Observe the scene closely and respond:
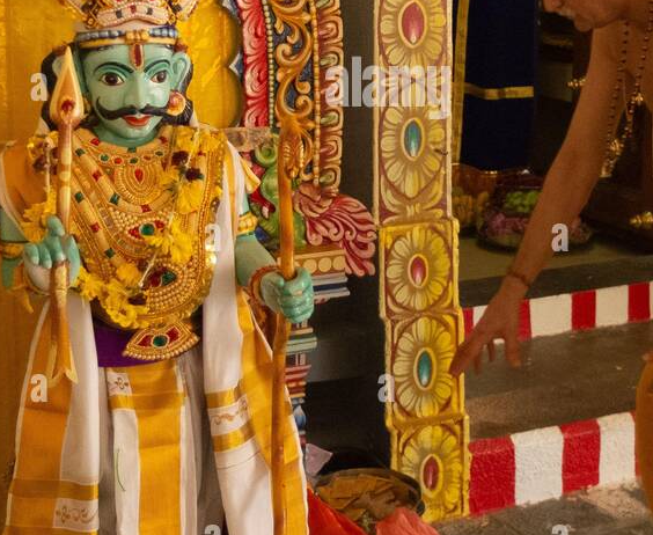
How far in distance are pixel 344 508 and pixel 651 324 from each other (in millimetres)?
1943

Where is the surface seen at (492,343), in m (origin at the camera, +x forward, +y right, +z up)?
(3.15, 0.38, -0.17)

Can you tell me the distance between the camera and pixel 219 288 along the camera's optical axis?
9.17 feet

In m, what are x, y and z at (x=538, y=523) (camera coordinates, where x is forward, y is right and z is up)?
(4.00, 0.61, -0.73)

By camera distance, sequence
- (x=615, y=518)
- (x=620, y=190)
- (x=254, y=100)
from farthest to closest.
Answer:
(x=620, y=190)
(x=615, y=518)
(x=254, y=100)

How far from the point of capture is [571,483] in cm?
418

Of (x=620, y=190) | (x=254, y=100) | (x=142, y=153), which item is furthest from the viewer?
(x=620, y=190)

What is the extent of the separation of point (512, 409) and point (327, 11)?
1695 millimetres

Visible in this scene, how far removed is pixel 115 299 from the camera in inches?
106

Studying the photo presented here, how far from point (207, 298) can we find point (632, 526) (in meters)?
1.75

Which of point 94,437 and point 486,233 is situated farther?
point 486,233

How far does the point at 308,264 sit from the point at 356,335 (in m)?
0.82

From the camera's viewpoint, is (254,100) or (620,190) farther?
(620,190)

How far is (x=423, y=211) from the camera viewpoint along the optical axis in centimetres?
388

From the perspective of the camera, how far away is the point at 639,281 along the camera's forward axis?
5.13 metres

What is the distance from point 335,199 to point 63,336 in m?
0.94

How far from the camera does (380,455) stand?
396 centimetres

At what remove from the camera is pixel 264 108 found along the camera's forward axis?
3.23 meters

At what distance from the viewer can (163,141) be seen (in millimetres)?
2744

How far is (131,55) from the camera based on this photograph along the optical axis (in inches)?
104

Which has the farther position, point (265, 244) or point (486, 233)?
point (486, 233)

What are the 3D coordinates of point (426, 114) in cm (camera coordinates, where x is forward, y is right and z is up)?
(381, 28, 43)

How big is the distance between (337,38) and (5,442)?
1.23m
